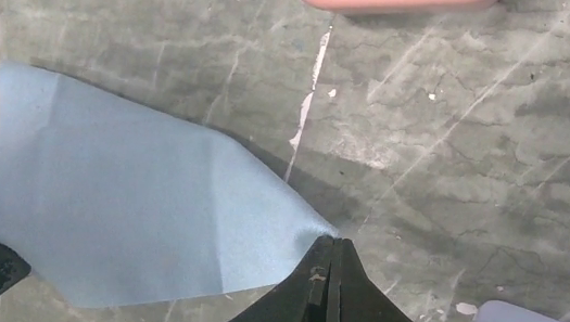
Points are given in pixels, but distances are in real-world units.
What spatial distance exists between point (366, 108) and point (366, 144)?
13mm

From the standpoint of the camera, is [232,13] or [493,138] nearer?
[493,138]

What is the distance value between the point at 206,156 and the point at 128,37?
6.4 cm

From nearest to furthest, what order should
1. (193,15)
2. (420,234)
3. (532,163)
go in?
(532,163)
(420,234)
(193,15)

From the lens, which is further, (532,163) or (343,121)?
(343,121)

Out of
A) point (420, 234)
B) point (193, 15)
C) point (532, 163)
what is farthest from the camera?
point (193, 15)

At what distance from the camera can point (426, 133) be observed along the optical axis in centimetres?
16.4

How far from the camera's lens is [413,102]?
0.538 ft

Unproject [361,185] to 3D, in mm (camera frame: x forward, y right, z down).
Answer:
(178, 29, 10)

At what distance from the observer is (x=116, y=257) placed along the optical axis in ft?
0.568

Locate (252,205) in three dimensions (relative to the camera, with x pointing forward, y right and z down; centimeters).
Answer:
(17.3, -1.1, 1.6)

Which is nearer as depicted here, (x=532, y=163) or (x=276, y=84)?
(x=532, y=163)

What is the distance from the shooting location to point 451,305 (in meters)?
0.173

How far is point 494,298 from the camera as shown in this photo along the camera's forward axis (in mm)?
165

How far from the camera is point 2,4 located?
0.232 m

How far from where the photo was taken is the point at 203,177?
18.2cm

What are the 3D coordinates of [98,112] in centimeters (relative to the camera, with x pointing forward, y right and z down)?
(20.4, -7.5, -1.9)

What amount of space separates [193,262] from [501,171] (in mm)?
115

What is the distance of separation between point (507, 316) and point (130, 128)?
16.0 cm

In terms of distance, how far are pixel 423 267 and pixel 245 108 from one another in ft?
0.307

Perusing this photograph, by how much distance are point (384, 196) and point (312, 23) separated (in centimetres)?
6.9

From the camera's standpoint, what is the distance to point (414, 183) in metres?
0.170

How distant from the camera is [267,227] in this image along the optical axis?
169 mm
